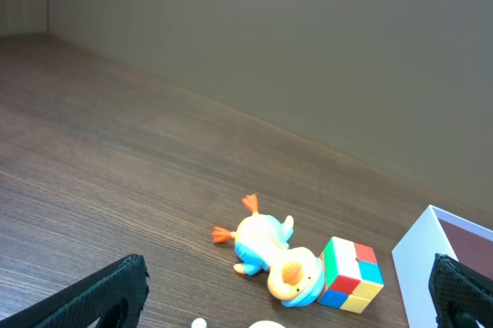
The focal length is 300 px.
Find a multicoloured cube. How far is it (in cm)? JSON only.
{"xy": [355, 283], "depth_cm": 28.2}
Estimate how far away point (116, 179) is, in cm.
33.7
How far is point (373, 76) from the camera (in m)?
0.566
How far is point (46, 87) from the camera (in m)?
0.431
